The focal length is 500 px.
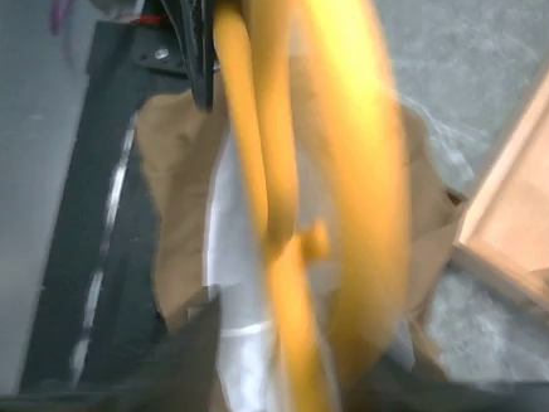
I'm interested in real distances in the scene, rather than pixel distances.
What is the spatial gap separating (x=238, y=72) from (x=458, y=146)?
0.46 m

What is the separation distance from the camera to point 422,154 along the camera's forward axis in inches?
19.77

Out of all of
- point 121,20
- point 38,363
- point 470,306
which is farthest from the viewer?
point 121,20

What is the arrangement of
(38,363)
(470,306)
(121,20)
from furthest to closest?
(121,20)
(470,306)
(38,363)

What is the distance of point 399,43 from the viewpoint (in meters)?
0.58

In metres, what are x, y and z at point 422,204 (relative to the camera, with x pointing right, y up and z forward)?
(0.142, 0.001, 0.470)

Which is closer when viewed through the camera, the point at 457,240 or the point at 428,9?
the point at 457,240

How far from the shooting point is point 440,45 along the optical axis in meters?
0.58

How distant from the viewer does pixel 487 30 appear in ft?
1.95

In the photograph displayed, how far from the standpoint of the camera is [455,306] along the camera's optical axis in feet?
1.66

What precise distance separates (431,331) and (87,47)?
0.48m

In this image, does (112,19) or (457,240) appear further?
(112,19)

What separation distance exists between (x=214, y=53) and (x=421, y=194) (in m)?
0.35

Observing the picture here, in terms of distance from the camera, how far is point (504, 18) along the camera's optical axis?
0.60m

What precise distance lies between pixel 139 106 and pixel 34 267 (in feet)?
0.64

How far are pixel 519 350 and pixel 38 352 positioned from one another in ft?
1.58

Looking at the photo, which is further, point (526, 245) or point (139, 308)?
point (526, 245)

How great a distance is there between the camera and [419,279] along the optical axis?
0.43m

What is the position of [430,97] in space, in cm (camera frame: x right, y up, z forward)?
(17.7, 12.3, 56.6)

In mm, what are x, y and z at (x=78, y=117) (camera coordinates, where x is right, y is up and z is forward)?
(-205, 92, 530)

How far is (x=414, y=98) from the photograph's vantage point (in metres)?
0.56

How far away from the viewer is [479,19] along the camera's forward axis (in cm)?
59.6

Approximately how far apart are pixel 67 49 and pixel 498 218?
50.0 cm
